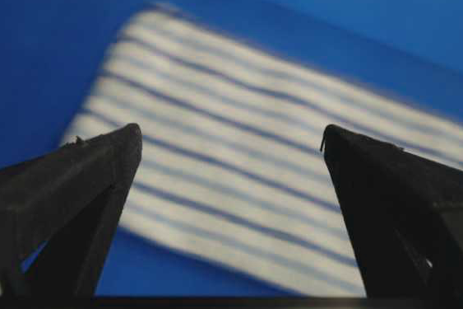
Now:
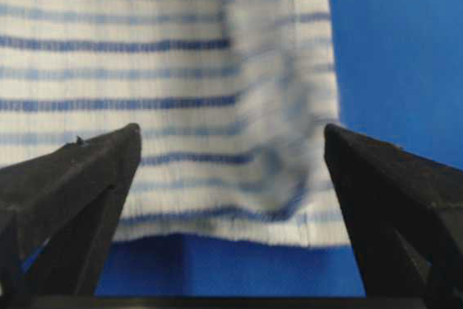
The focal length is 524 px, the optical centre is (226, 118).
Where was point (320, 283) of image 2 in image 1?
out of view
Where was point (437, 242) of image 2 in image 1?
on the gripper
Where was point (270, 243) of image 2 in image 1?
out of view
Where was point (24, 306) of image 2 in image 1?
on the gripper
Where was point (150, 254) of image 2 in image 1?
out of view
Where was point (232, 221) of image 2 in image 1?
out of view
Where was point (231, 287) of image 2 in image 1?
out of view
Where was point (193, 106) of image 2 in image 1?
out of view
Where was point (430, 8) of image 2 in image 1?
out of view
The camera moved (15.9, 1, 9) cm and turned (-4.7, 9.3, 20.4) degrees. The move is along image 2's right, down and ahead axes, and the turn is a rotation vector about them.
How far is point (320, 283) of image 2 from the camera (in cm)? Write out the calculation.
Match in image 1: out of view, so can't triangulate
Estimated depth: about 20.1 cm
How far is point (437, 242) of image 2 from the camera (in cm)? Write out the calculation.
Match in image 1: it moves with the camera, so can't triangulate
Estimated depth: about 9.0 cm
